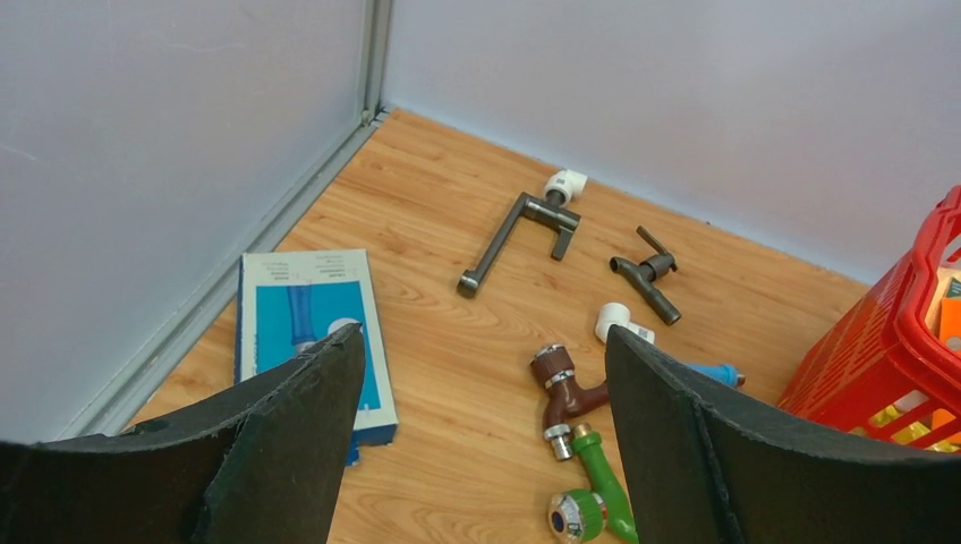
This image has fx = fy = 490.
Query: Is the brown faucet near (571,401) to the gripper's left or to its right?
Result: right
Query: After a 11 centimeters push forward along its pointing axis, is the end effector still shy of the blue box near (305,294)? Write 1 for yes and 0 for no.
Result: 1
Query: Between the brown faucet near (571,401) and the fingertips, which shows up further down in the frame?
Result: the brown faucet near (571,401)
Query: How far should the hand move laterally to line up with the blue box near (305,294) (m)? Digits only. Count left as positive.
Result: +0.164
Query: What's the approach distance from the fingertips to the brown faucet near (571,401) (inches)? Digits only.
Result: 4.4
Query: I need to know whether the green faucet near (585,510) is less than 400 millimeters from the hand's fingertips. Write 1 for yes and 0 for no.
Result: 1
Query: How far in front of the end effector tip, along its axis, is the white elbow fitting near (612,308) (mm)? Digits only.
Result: 226
